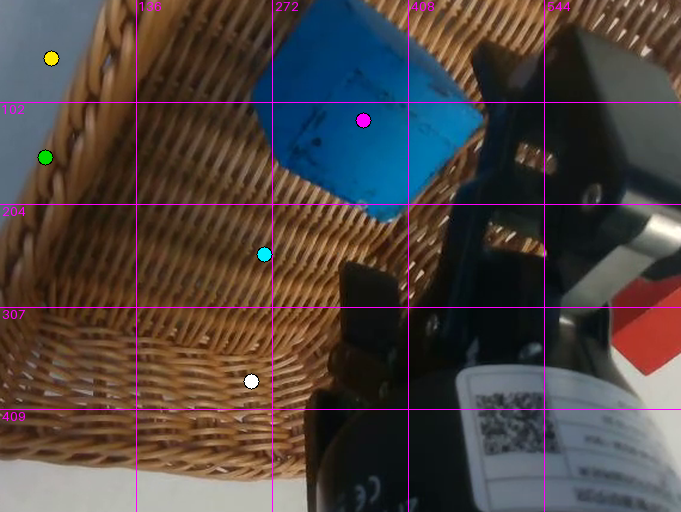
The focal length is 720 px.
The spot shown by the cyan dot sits 0.318 m from the camera.
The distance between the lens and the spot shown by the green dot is 0.214 m.
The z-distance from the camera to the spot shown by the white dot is 0.352 m.
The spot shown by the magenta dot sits 0.229 m from the camera.
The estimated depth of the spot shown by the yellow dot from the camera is 0.256 m.
